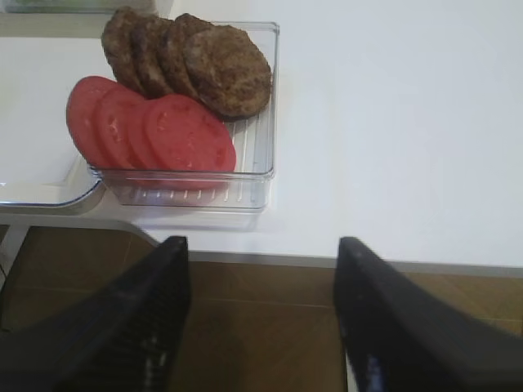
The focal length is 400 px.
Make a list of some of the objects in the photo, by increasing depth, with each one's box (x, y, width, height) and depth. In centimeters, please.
- red tomato slice: [66, 76, 56, 91], 28.5 cm
- red tomato slice: [127, 100, 41, 70], 28.7 cm
- red tomato slice: [94, 88, 51, 80], 29.3 cm
- red tomato slice: [145, 95, 91, 77], 31.5 cm
- brown meat patty: [101, 7, 43, 87], 32.6 cm
- clear plastic tray: [92, 22, 187, 189], 32.9 cm
- brown meat patty: [157, 13, 56, 87], 33.5 cm
- brown meat patty: [131, 16, 42, 82], 33.7 cm
- brown meat patty: [184, 26, 87, 92], 35.8 cm

